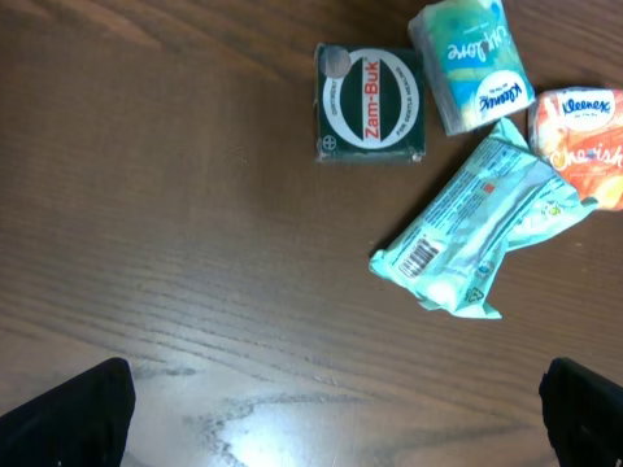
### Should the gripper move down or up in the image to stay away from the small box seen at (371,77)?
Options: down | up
down

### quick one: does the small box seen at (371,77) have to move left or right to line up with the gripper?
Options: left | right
left

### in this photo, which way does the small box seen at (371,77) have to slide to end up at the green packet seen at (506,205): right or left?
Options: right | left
right

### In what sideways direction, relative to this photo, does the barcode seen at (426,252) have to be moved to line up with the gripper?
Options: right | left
left

